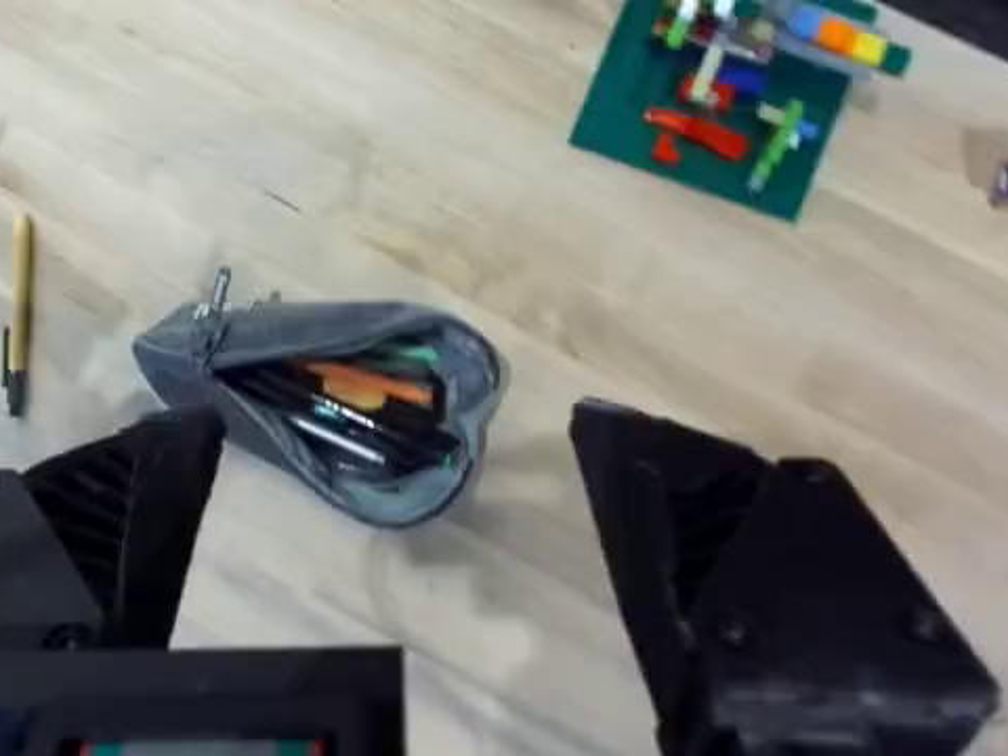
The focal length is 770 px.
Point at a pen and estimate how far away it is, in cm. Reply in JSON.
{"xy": [19, 305], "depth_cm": 54.4}
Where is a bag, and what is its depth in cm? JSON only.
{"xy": [330, 410], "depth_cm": 48.6}
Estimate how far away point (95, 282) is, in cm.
54.7
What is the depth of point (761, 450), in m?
0.501
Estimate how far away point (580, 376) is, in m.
0.514
